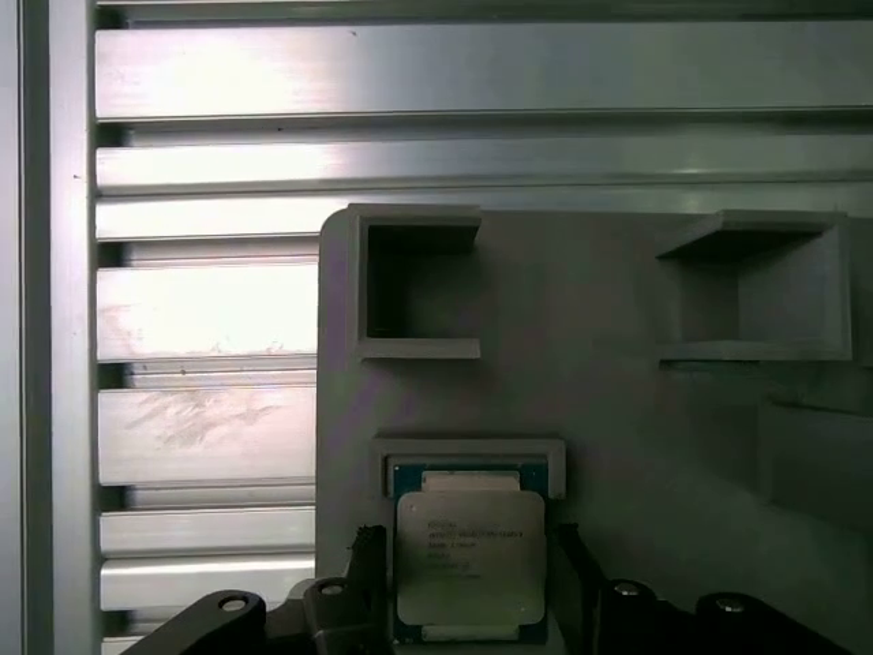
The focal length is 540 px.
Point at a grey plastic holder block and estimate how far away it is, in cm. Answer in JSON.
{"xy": [759, 276], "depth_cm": 16.1}
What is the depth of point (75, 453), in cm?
17.3
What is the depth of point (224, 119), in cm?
17.8
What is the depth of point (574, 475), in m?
0.17
